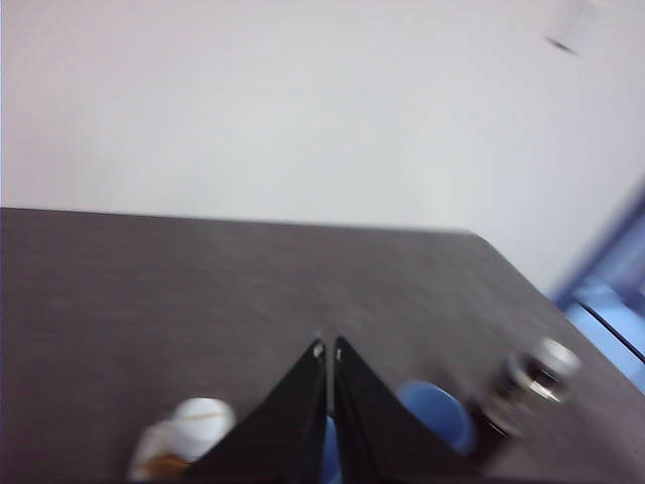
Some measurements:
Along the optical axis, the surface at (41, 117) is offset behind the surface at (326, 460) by 16.7 centimeters.
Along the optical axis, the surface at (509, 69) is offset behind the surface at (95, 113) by 29.3 centimeters.
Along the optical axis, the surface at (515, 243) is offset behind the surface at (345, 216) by 40.2 centimeters.
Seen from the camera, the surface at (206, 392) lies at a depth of 54.8 centimeters.
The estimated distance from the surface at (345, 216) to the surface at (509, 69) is 44.5 centimeters.
